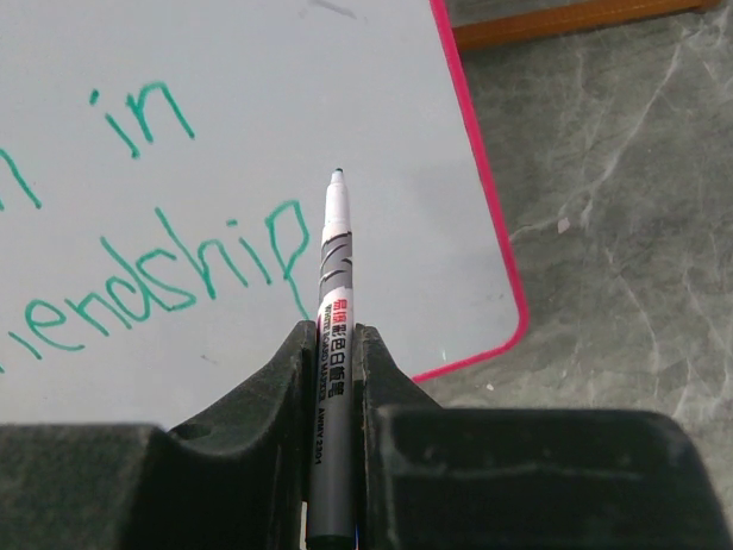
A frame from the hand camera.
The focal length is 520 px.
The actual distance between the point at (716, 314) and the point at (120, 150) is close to 350 millimeters.
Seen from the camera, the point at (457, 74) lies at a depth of 223 millimeters.
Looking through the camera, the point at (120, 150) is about 231 millimeters away.
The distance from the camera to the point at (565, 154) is 372 millimeters.
